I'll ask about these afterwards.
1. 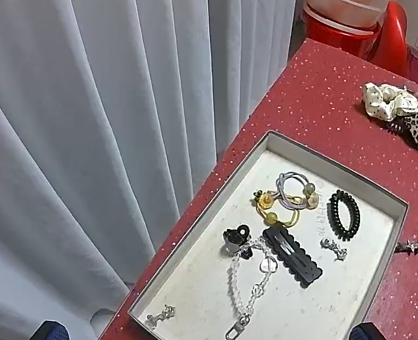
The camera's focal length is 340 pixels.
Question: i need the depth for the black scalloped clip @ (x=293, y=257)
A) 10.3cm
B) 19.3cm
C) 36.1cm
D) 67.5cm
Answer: C)

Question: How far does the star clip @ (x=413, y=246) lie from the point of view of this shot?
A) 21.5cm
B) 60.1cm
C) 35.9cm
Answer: C)

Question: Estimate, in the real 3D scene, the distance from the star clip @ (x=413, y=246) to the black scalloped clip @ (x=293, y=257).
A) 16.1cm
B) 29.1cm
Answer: A)

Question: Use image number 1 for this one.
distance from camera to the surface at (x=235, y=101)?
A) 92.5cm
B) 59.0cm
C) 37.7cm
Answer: A)

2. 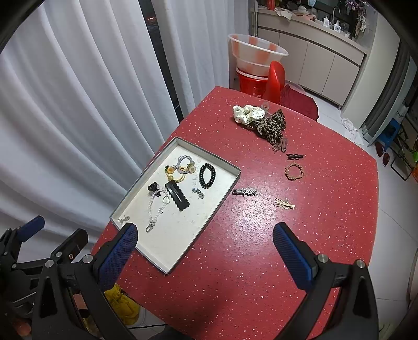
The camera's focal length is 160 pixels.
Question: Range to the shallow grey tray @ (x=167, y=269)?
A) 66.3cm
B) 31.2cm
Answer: B)

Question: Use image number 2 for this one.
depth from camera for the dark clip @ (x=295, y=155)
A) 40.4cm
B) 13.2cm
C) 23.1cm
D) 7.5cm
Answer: A)

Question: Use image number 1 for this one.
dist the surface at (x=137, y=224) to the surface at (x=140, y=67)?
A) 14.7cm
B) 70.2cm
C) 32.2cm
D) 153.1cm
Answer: C)

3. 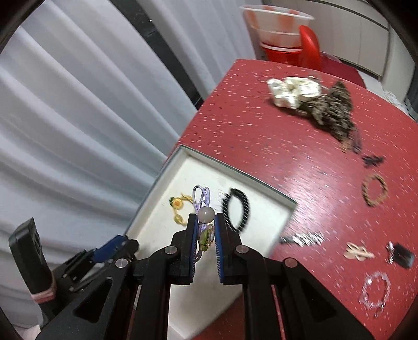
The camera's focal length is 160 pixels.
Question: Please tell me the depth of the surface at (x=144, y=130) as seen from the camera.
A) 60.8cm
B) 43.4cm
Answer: B)

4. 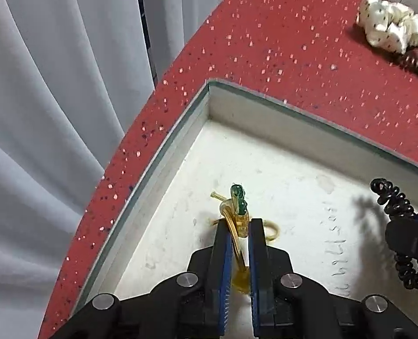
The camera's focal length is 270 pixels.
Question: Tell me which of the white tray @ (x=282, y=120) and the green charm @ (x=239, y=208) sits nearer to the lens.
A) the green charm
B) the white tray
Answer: A)

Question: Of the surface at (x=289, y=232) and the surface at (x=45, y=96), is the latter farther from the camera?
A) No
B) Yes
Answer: B)

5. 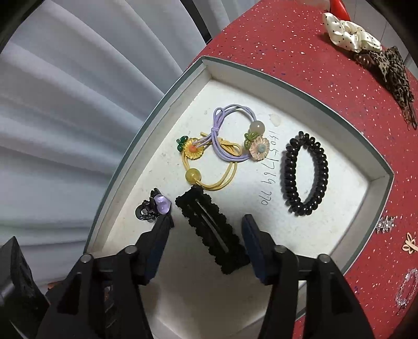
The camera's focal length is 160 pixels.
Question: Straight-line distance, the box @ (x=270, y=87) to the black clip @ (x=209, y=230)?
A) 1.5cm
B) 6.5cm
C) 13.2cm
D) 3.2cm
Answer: C)

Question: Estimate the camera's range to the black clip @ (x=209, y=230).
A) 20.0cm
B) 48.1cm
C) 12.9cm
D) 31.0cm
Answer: C)

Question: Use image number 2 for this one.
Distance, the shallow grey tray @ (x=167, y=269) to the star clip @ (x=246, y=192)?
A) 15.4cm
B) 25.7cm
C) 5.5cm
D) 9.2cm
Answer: B)

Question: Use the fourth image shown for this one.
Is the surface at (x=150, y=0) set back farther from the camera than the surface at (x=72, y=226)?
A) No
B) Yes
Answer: B)

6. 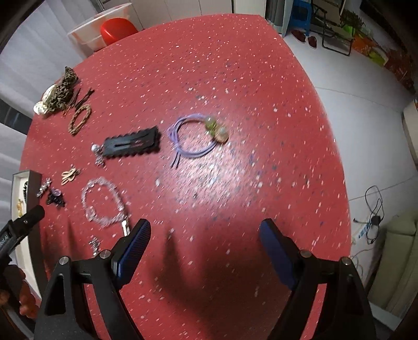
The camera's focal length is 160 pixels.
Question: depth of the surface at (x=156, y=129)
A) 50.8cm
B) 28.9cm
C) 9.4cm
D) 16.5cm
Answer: D)

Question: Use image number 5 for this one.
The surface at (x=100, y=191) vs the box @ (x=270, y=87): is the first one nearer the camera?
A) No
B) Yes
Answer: A)

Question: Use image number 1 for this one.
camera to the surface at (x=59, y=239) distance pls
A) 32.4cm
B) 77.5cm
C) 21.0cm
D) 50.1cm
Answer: D)

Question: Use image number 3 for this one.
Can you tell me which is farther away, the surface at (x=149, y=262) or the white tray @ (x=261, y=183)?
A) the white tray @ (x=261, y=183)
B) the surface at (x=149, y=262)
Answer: A)

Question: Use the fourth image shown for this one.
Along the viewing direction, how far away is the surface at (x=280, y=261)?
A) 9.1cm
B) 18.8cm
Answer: A)

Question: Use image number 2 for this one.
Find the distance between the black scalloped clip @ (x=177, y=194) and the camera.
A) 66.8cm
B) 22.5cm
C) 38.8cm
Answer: C)

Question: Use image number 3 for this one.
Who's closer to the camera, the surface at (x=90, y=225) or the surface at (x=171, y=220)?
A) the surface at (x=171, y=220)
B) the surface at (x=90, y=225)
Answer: A)

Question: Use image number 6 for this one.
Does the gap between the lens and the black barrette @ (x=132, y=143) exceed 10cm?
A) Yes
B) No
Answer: A)

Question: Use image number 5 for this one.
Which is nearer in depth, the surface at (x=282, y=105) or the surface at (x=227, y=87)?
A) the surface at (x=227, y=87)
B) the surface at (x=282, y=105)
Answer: B)

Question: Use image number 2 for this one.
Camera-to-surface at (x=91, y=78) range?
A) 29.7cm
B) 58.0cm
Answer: A)

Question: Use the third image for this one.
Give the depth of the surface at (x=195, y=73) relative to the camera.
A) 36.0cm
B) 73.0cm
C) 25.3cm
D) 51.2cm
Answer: D)

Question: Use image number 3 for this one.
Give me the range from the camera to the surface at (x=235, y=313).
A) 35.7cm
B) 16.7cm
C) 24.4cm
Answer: B)

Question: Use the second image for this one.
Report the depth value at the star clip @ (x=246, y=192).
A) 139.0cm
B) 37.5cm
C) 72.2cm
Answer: B)

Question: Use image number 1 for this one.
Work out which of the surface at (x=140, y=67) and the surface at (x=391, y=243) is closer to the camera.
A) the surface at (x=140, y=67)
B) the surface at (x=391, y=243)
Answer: B)

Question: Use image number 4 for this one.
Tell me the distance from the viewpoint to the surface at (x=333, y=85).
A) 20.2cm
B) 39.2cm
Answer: A)

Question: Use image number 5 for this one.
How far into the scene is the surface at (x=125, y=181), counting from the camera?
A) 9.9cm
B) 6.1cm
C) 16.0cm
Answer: C)

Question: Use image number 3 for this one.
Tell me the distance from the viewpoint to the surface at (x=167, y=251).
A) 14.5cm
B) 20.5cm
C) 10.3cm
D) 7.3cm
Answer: D)

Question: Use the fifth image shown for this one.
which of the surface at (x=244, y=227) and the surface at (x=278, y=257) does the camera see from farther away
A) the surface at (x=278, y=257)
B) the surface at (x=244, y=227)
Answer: B)

